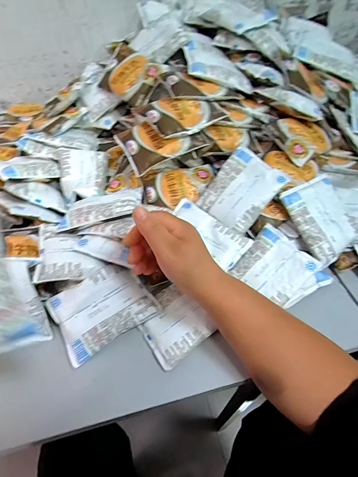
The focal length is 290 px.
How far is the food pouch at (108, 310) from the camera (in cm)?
39.6
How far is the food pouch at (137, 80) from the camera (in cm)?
55.5
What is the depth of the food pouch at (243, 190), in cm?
46.5
